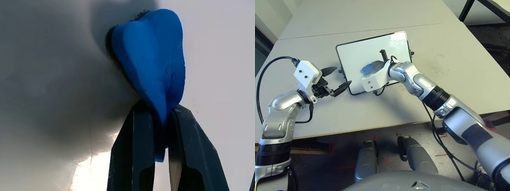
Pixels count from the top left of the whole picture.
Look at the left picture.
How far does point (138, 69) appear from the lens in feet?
0.332

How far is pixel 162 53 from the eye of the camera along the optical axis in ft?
0.342

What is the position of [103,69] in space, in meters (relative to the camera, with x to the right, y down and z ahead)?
(-0.012, -0.013, 0.118)

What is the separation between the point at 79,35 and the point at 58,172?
0.236 feet

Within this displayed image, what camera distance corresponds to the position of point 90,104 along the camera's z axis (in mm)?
120

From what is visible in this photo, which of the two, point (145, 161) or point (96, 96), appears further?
point (96, 96)

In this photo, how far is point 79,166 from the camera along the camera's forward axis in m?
0.128

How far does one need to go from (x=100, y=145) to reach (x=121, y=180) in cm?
5.7

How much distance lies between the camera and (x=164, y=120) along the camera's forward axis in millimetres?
110

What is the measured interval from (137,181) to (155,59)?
5.4 centimetres

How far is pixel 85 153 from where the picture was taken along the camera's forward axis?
0.128 m

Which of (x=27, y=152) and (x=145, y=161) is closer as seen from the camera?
(x=145, y=161)

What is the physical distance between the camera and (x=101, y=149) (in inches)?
5.17

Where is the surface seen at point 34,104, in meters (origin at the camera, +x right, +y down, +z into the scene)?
(-0.043, 0.004, 0.108)

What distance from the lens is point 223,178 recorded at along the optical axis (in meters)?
0.076

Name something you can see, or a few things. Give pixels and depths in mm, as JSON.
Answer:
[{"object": "blue eraser", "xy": [153, 50], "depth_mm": 102}]

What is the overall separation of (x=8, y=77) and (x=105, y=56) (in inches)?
1.75
